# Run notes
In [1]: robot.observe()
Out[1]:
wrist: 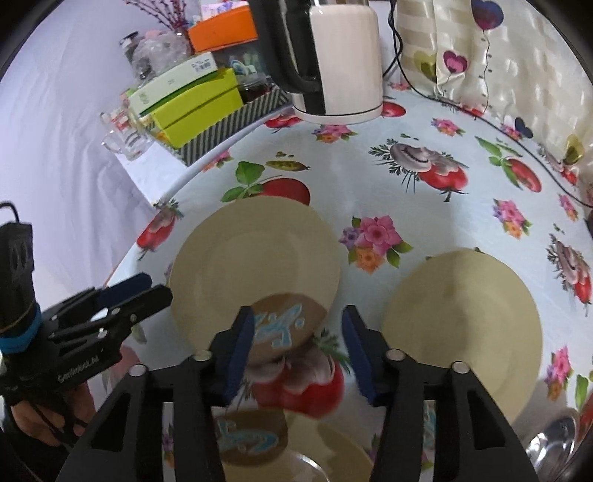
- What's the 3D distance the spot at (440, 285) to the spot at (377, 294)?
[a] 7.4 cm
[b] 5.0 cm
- b
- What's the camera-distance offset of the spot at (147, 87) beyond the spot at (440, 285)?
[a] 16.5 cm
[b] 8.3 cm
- b
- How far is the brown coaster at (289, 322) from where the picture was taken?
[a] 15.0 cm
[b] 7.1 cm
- a
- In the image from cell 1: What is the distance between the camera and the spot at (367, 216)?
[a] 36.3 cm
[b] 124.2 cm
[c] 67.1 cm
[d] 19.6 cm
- d
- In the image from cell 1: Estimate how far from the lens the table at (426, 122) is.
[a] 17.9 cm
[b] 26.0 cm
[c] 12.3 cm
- b
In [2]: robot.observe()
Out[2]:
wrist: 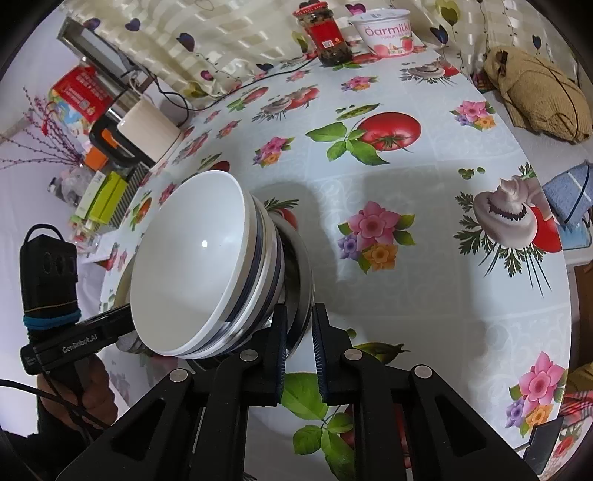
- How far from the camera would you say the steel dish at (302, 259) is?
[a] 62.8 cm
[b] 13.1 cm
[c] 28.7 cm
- b
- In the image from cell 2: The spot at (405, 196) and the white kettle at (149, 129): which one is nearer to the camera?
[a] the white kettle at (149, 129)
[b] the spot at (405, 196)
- b
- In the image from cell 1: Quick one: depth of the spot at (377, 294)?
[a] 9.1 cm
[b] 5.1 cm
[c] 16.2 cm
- c
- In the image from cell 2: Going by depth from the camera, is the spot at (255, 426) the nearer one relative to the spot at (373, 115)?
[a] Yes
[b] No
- a
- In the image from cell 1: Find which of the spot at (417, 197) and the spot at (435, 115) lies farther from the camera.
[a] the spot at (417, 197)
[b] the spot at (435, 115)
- b
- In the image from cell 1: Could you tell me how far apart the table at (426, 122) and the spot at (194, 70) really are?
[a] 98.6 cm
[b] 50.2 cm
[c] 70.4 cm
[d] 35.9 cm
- d
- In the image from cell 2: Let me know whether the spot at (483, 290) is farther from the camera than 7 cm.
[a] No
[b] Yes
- b
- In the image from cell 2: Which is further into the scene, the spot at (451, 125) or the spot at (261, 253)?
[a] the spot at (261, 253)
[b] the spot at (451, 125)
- b
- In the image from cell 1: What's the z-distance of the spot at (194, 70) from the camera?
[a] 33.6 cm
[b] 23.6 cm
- b
